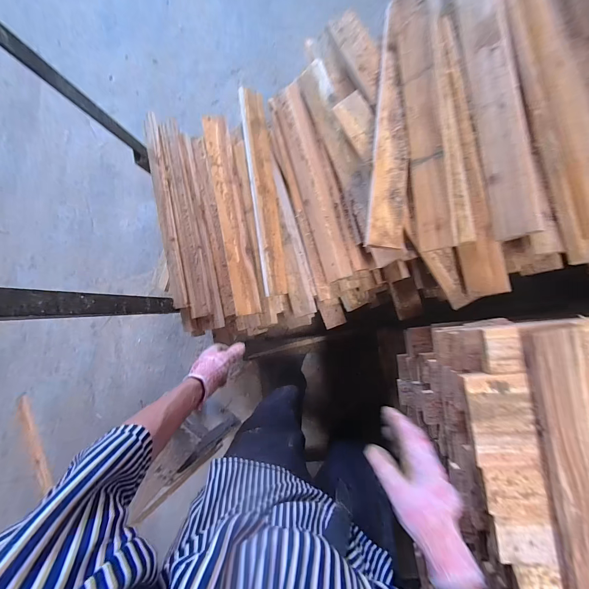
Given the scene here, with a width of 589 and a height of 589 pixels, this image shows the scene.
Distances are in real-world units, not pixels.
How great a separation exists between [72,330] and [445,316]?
154.5 centimetres

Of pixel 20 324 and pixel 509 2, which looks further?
pixel 20 324

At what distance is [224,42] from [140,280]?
1.158 meters

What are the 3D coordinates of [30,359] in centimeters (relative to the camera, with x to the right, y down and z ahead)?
(-123.9, 30.3, 138.7)

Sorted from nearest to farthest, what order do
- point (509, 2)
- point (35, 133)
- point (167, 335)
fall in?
1. point (509, 2)
2. point (167, 335)
3. point (35, 133)

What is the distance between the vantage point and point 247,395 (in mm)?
1262

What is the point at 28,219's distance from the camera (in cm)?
139.4

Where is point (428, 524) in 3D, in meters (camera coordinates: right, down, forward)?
(0.149, 0.255, 0.329)

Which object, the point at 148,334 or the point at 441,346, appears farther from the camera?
the point at 148,334

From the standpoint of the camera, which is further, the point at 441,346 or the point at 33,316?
the point at 441,346

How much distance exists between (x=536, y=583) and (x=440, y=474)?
199 mm

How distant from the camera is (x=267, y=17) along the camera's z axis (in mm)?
1351

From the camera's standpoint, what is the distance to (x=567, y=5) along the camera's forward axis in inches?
19.15

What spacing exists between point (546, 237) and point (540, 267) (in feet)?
0.315

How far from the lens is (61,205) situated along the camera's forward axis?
4.590 feet

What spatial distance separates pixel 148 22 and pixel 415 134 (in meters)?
1.553

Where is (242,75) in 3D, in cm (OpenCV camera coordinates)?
(-23.6, -99.4, 134.2)

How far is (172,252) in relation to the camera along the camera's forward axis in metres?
0.753

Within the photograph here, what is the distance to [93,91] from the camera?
4.548ft

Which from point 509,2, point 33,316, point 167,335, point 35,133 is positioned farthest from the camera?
point 35,133

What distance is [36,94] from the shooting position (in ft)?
4.549

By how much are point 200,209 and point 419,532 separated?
0.754 m

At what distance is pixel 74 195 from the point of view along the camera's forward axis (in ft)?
4.604
